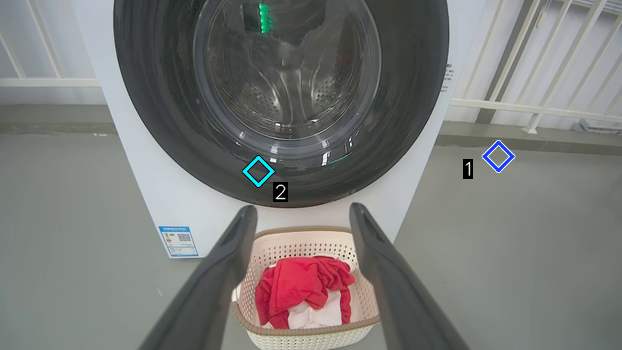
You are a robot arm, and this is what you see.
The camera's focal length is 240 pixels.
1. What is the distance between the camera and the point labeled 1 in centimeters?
141.3 cm
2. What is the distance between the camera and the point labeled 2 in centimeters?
46.4 cm
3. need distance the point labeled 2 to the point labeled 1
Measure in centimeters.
157.7 cm
